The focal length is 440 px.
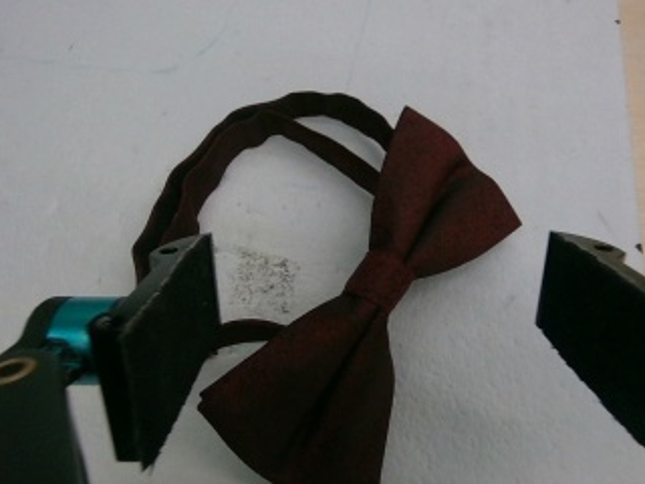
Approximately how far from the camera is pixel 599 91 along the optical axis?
0.190m

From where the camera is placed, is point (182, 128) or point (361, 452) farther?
point (182, 128)

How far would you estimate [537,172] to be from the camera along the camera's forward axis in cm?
17.3

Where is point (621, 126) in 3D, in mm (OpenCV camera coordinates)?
(127, -49, 181)

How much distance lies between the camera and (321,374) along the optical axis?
11.9 cm

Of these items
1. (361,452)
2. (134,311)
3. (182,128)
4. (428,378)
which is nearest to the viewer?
(134,311)

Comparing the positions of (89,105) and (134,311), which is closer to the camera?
(134,311)

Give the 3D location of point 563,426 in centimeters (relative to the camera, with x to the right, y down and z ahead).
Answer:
(7.4, 5.7, 13.2)

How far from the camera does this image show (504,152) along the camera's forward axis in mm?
179

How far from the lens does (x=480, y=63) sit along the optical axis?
0.202 meters

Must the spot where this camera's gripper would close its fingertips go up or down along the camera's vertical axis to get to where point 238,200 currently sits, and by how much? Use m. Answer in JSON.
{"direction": "up", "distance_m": 0.023}

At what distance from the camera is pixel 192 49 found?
22.1cm

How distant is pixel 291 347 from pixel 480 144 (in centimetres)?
12.0

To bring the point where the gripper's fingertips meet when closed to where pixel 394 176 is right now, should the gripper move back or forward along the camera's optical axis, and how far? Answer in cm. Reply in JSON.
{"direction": "forward", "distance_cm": 3.0}

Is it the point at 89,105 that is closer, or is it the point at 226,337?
the point at 226,337

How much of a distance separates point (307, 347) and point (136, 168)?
119 millimetres

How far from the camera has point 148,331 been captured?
0.229 ft

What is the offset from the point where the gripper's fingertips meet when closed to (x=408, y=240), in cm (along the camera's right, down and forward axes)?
(1.5, -0.7, 2.4)

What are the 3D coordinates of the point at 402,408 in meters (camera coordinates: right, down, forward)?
(0.025, 0.053, 0.138)

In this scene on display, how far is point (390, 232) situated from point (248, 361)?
5.7 centimetres

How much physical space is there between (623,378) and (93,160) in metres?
0.201

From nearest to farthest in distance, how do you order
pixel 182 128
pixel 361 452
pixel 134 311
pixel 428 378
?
pixel 134 311 < pixel 361 452 < pixel 428 378 < pixel 182 128

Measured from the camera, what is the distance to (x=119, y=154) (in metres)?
0.193

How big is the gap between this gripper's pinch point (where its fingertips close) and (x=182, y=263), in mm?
48

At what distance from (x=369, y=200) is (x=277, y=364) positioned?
0.080 metres

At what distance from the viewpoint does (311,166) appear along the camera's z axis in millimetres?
183

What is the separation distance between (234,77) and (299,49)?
0.035 m
